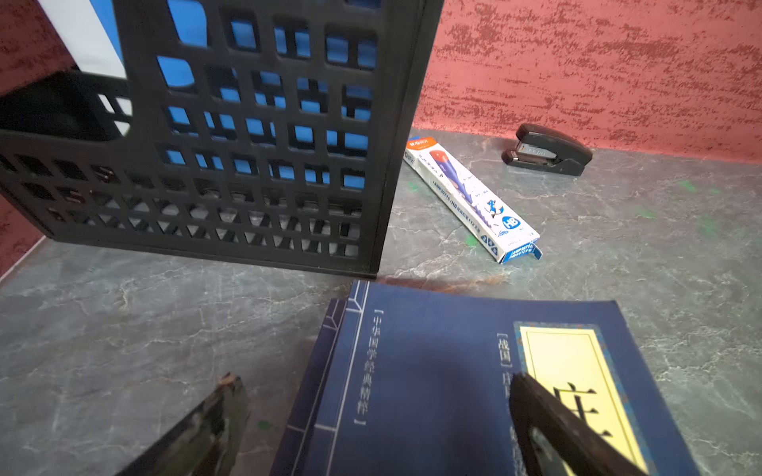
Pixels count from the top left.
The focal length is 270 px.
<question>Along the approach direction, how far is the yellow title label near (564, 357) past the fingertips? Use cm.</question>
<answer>1.8 cm</answer>
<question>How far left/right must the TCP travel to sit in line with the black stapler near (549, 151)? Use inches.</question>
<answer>Right: 8.9 in</answer>
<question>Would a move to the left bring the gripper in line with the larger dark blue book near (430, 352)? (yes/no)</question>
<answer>No</answer>
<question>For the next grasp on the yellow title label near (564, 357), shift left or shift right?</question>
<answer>Right</answer>
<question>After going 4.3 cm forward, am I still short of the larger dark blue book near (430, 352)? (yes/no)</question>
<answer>No</answer>
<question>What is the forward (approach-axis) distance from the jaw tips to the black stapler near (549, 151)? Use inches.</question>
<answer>11.8 in</answer>
